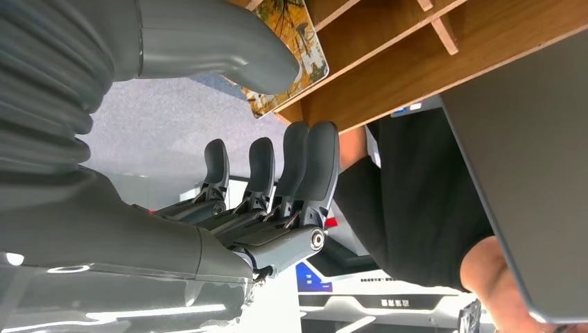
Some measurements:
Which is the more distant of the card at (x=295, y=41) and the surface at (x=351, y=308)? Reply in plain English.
Between the card at (x=295, y=41) and the surface at (x=351, y=308), the object deeper in the scene is the surface at (x=351, y=308).
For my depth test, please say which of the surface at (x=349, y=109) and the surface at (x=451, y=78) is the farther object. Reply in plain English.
Of the surface at (x=349, y=109) and the surface at (x=451, y=78), the more distant from the viewpoint is the surface at (x=349, y=109).
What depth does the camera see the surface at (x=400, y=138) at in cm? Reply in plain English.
The surface at (x=400, y=138) appears at a camera distance of 69.6 cm.
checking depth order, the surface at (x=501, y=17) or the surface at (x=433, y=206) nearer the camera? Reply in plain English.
In this photo, of the surface at (x=501, y=17) and the surface at (x=433, y=206), the one closer to the camera is the surface at (x=501, y=17).
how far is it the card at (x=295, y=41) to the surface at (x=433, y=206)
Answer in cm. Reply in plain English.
The card at (x=295, y=41) and the surface at (x=433, y=206) sit about 59.9 cm from each other.
